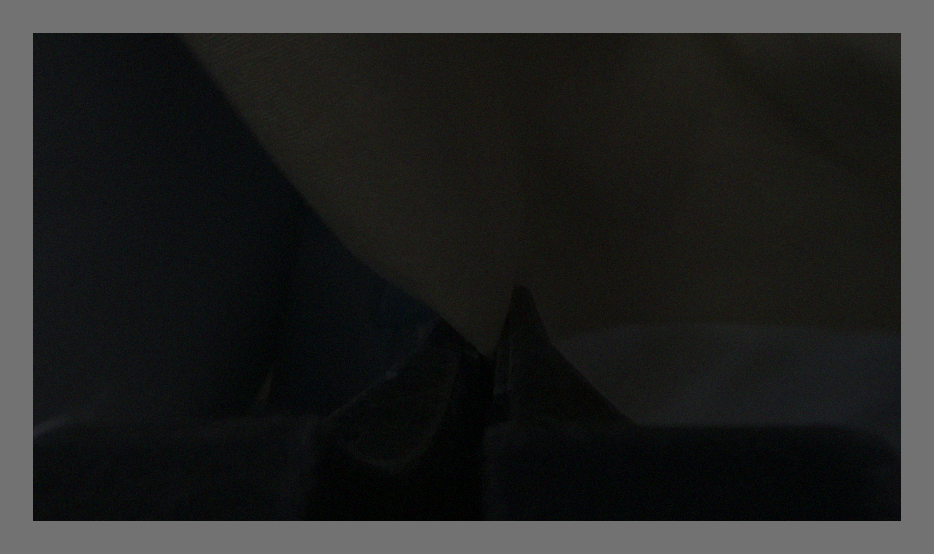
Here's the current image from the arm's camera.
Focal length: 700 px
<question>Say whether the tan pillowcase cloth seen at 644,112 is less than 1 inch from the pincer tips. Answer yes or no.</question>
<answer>no</answer>
